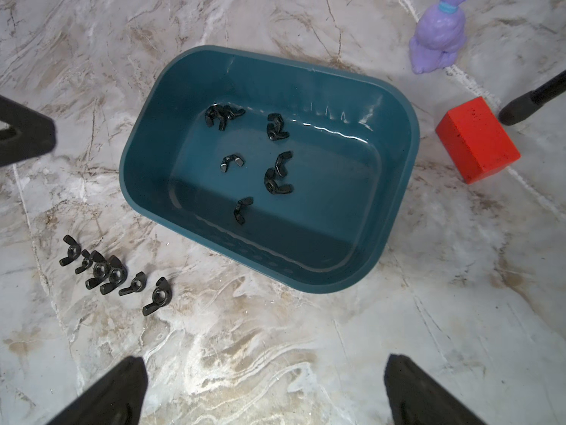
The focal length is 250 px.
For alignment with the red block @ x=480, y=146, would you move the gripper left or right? right
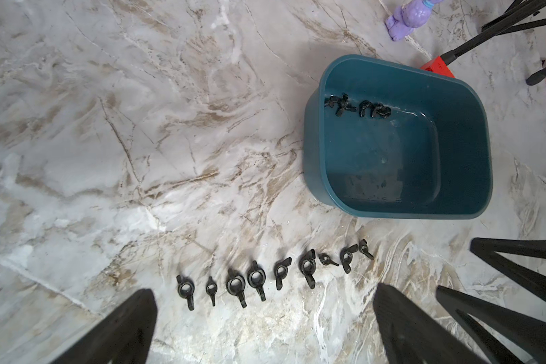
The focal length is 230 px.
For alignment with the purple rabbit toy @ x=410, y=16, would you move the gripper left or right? right
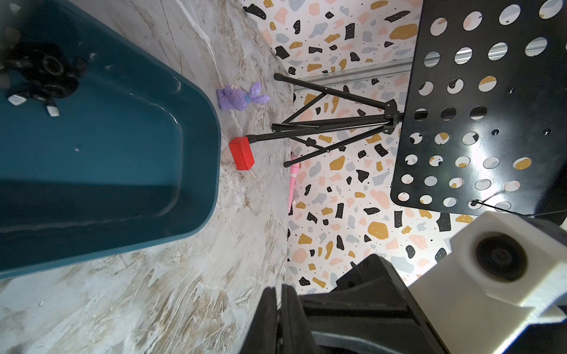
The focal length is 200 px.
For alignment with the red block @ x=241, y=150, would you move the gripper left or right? left
